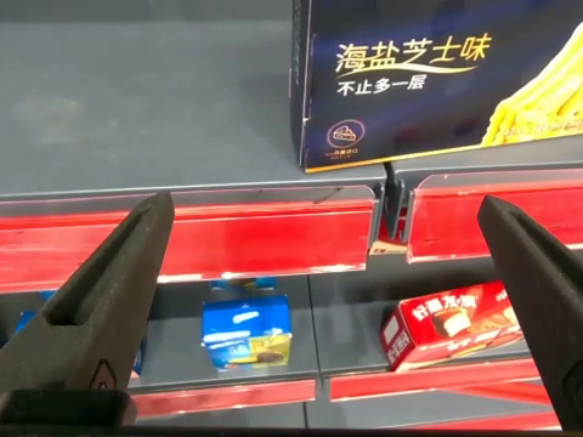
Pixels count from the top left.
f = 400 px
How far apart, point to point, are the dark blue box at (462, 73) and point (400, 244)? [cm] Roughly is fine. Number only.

9

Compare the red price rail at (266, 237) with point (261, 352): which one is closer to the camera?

red price rail at (266, 237)

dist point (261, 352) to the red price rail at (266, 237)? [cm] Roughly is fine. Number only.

32

